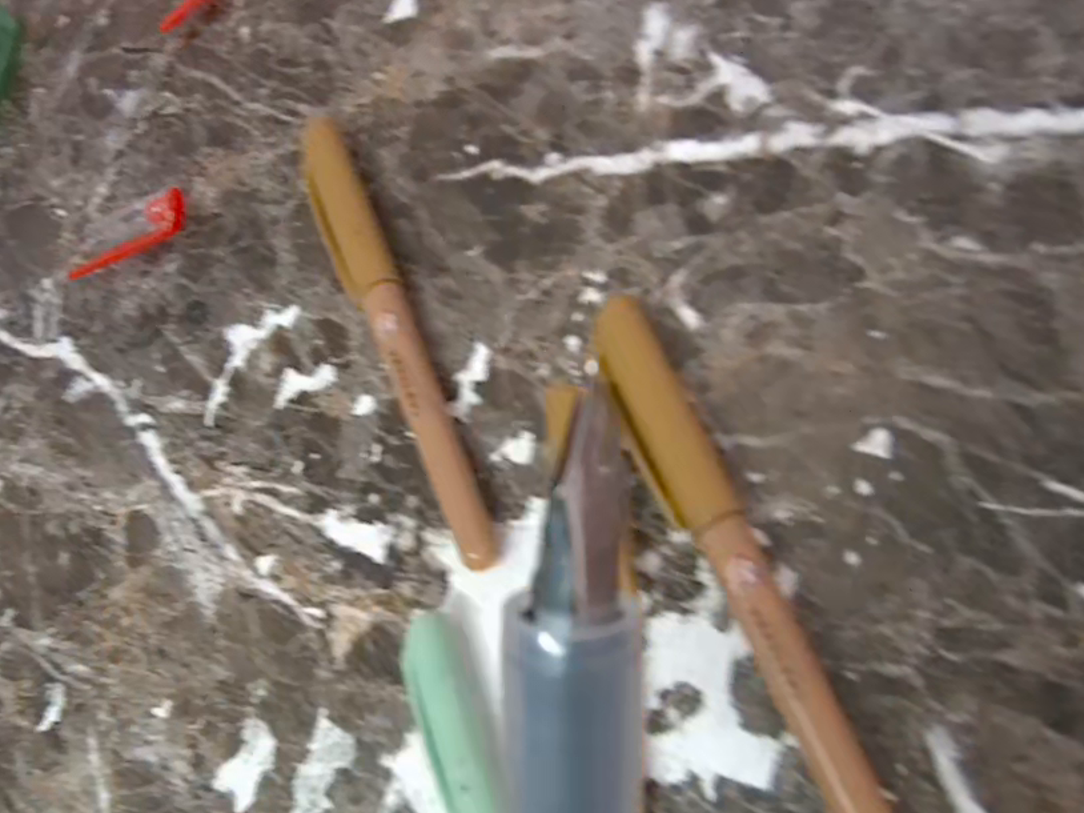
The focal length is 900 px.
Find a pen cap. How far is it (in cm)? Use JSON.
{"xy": [669, 436], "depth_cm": 20.3}
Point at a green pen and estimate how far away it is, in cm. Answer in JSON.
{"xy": [438, 675], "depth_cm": 21.8}
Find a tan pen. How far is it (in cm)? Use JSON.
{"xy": [341, 208], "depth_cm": 25.2}
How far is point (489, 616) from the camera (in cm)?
22.8
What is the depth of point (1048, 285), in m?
0.188
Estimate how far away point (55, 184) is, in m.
0.325
